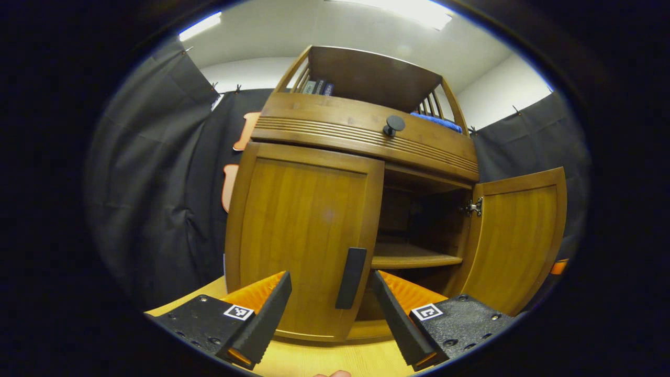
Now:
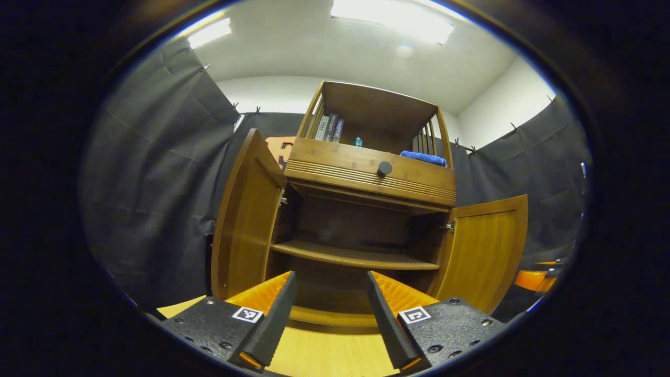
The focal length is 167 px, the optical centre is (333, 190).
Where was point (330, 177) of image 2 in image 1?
[316, 136]
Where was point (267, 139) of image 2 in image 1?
[246, 115]
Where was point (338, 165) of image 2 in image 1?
[328, 121]
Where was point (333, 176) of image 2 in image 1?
[320, 134]
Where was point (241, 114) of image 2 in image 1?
[220, 93]
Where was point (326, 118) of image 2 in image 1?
[313, 83]
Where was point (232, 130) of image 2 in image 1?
[209, 110]
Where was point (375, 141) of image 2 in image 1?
hidden
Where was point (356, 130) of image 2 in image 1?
hidden
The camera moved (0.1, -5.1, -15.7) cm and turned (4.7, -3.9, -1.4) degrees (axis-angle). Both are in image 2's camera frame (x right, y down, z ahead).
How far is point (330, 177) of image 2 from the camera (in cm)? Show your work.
Same point in image 1: (316, 136)
Lens distortion: too large to triangulate
Depth by eye: about 46.9 cm
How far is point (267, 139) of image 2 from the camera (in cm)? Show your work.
Same point in image 1: (246, 115)
Lens distortion: too large to triangulate
Depth by eye: about 109.0 cm
